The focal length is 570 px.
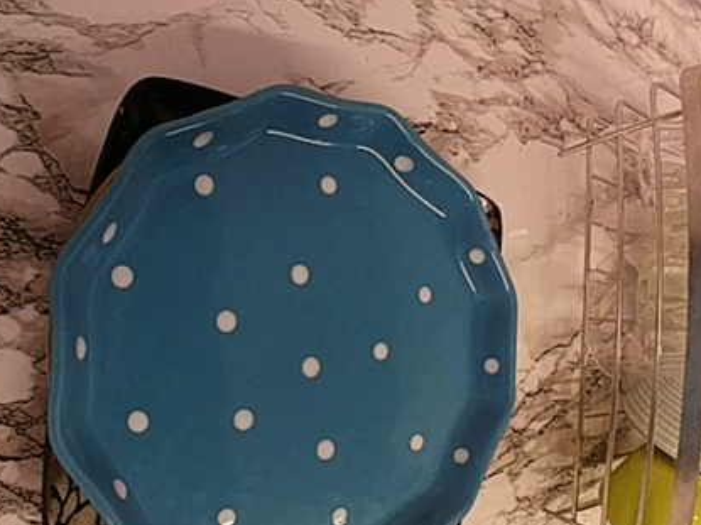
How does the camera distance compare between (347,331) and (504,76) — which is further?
(504,76)

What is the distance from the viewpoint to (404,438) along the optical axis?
0.232 meters

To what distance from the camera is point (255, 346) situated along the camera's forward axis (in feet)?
0.658

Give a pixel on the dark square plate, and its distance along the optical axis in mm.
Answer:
[139,112], 197 mm

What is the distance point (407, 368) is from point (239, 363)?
7.5 cm

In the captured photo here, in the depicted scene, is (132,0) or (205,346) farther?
(132,0)

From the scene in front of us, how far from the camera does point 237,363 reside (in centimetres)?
19.6

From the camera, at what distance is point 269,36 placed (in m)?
0.254

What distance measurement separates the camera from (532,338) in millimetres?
330

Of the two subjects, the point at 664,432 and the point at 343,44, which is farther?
the point at 664,432

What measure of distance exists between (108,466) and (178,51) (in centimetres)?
17.1

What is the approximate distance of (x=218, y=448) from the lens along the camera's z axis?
0.621ft

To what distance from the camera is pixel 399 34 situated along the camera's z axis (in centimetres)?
29.4

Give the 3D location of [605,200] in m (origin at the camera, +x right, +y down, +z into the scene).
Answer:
(0.182, -0.047, 0.380)

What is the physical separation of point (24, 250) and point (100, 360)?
6.3cm

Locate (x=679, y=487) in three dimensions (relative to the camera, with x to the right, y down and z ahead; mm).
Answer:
(164, 109, 235)

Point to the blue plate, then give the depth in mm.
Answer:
(279, 346), 206 mm

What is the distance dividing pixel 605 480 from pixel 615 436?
5.4 centimetres

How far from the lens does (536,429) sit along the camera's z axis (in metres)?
0.327
